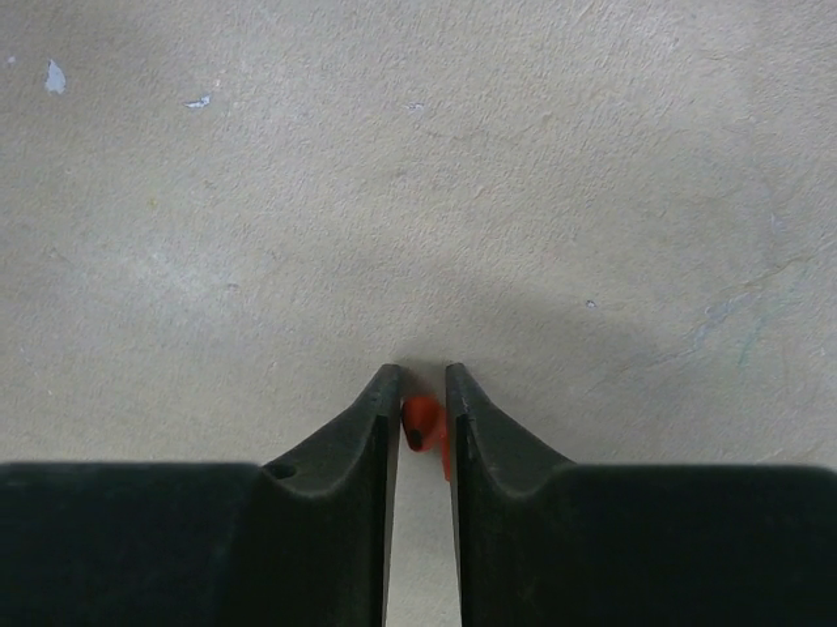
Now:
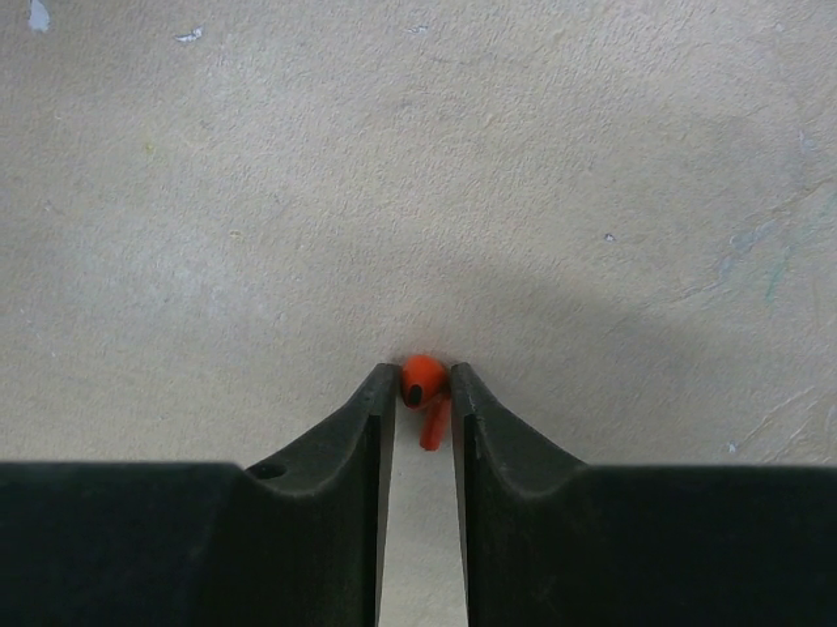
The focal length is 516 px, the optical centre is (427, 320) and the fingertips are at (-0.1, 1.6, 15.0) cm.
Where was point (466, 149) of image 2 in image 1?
[456, 217]
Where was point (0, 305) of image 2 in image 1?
[2, 344]
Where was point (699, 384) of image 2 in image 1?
[673, 443]
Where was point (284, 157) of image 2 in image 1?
[283, 217]
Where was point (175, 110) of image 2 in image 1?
[181, 169]
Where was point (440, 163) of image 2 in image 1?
[431, 229]
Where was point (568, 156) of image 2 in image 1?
[553, 227]
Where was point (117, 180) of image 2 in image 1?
[121, 232]
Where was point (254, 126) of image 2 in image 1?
[255, 187]
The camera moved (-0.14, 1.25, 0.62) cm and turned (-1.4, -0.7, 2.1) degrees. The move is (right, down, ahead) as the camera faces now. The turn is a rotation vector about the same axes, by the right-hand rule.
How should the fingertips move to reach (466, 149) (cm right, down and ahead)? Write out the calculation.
Match in image 1: (456, 217)
Lens distortion: small
Corrected for the turn = (456, 217) rotated by (1.4, 0.7, -2.1) degrees = (458, 203)
Parallax in y = 203 − 149 = 54 px
Pixels from centre = 203 − 320 = -117 px
Depth = (focal length × move down − pixels from centre × move ahead) ÷ parallax = (516 × 1.25 − (-117) × 0.62) ÷ 54 = (645 − (-72.54)) ÷ 54 = 717.54 ÷ 54 = 13.3 cm
Right of the camera = (x − centre x) × depth ÷ focal length = (466 − 427) × 13.3 ÷ 516 = 1.0 cm
Down from the camera = (y − centre y) × depth ÷ focal length = (149 − 320) × 13.3 ÷ 516 = -4.4 cm
Offset = (right, down, depth) − fingertips = (1.0, -4.4, 13.3) − (-0.1, 1.6, 15.0) = (1.1, -6.0, -1.7) cm
Is that point where the fingertips would close? no
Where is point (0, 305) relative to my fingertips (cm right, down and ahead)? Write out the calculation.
Match in image 1: (2, 344)
Lens distortion: small
Corrected for the turn = (2, 344) rotated by (1.4, 0.7, -2.1) degrees = (14, 346)
Parallax in y = 346 − 305 = 41 px
Pixels from centre = 346 − 320 = 26 px
Depth = (focal length × move down − pixels from centre × move ahead) ÷ parallax = (516 × 1.25 − 26 × 0.62) ÷ 41 = (645 − 16.12) ÷ 41 = 628.88 ÷ 41 = 15.3 cm
Right of the camera ≈ -12.9 cm
Down from the camera ≈ -0.5 cm
Offset = (right, down, depth) − fingertips = (-12.9, -0.5, 15.3) − (-0.1, 1.6, 15.0) = (-12.8, -2.1, 0.3) cm
Is that point where the fingertips would close? no
